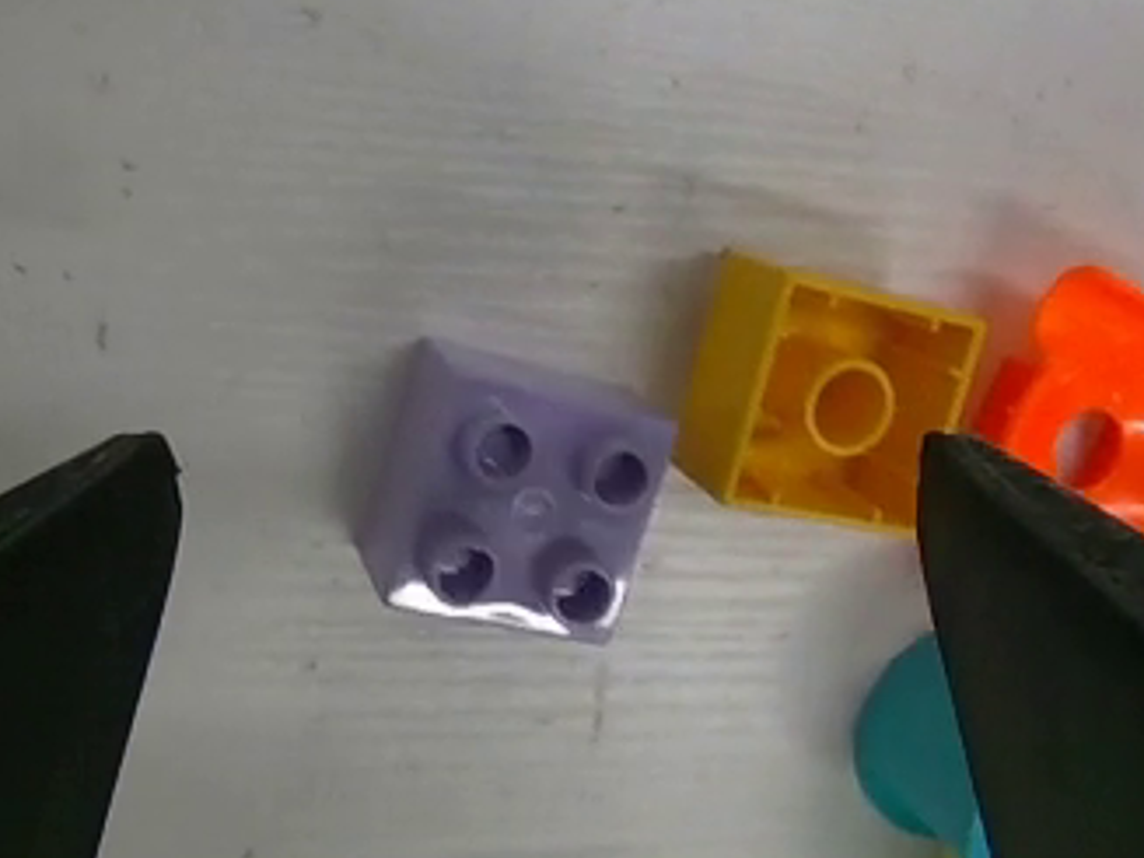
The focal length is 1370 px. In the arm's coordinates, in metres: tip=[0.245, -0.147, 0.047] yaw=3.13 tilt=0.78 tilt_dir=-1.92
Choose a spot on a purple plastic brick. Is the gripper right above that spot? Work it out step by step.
Purple plastic brick: pixel (505, 520)
Where the gripper would land: (497, 426)
Gap right in the image ≈ 0.002 m
Gap up in the image ≈ -0.013 m
Image right, in the arm's axes = (cos(yaw), sin(yaw)) = (cos(3.13), sin(3.13)) = (-1.000, 0.012)
Image up, in the arm's axes = (-sin(yaw), cos(yaw)) = (-0.012, -1.000)
Move = gap right * image right + gap up * image up = 0.002 * (-1.000, 0.012) + (-0.013) * (-0.012, -1.000) = (-0.002, 0.013) m
Target = tip + move = (0.245, -0.147) + (-0.002, 0.013) = (0.243, -0.134) m
Length of the move = sqrt((-0.002)^2 + 0.013^2) = 0.013 m
Lined up (within 0.02 m)? 0.013 < 0.02, so yes
